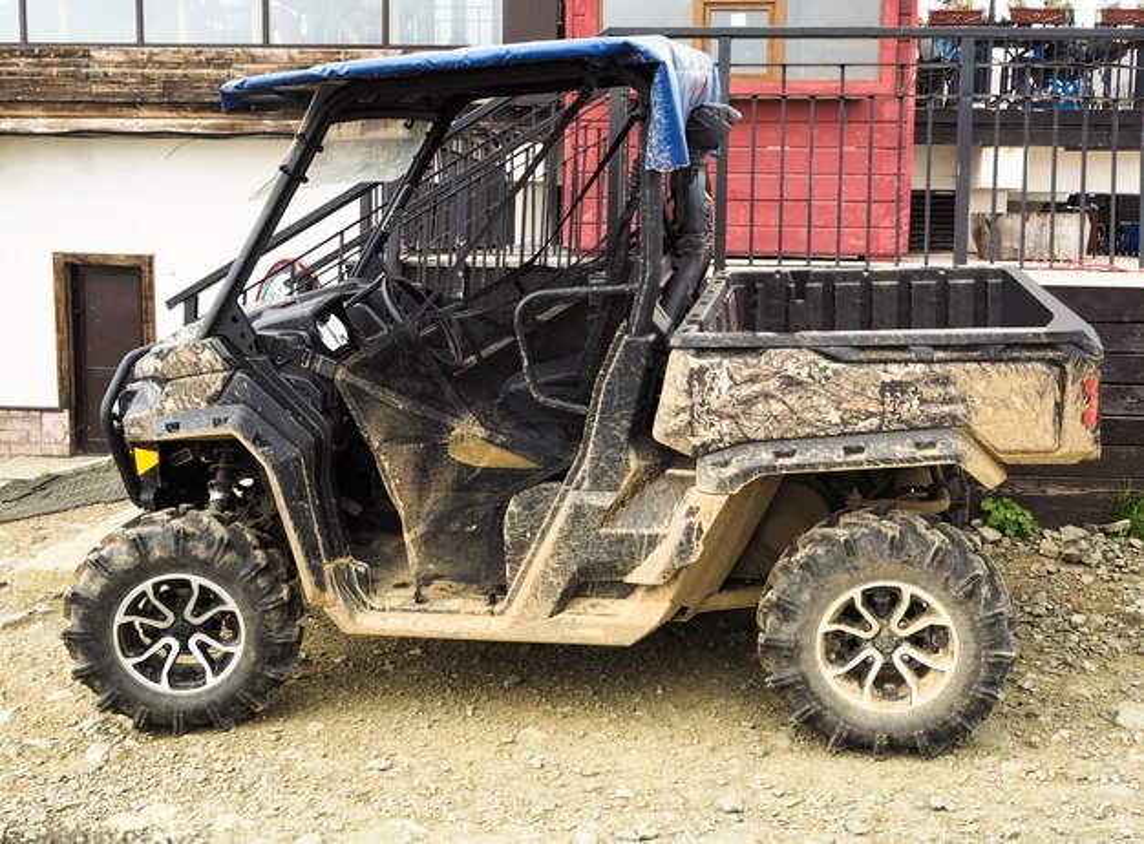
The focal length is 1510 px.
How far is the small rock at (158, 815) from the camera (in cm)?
448.8
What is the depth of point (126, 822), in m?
4.445
